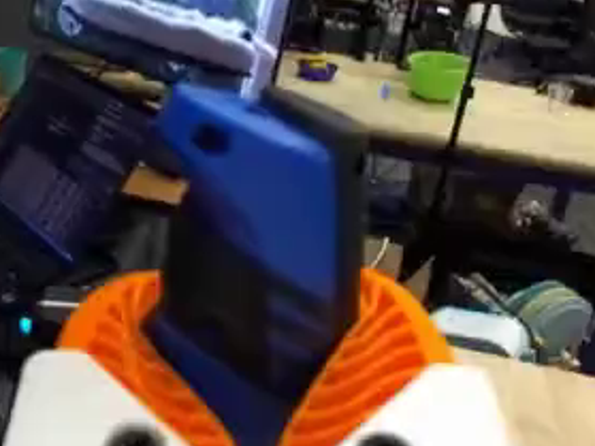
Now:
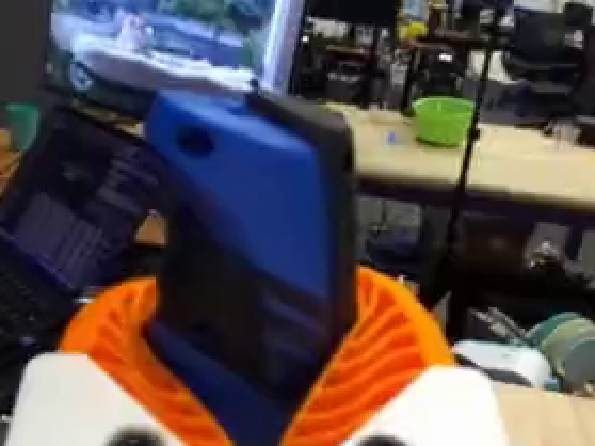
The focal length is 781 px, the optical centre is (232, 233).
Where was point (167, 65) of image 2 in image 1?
[158, 13]
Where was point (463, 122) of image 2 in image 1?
[458, 79]
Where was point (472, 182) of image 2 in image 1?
[463, 141]
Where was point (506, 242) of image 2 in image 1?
[494, 201]
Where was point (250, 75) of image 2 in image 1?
[243, 28]
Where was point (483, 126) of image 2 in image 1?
[477, 83]
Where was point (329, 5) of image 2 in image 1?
out of view
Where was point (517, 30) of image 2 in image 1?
out of view
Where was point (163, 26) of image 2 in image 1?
out of view
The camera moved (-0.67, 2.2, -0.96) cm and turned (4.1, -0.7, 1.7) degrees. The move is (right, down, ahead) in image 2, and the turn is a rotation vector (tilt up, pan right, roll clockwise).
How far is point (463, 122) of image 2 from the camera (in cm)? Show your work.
In image 1: (458, 79)
Lens distortion: small
Corrected for the turn = (458, 79) rotated by (-4.1, 0.7, -1.7) degrees = (462, 129)
Disparity in y = 129 - 122 = 7 px, too small to triangulate
Depth by eye ≈ 270.5 cm
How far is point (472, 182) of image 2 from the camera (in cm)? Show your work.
In image 1: (463, 141)
Lens distortion: small
Corrected for the turn = (463, 141) rotated by (-4.1, 0.7, -1.7) degrees = (470, 190)
Disparity in y = 190 - 182 = 8 px, too small to triangulate
Depth by eye ≈ 232.3 cm
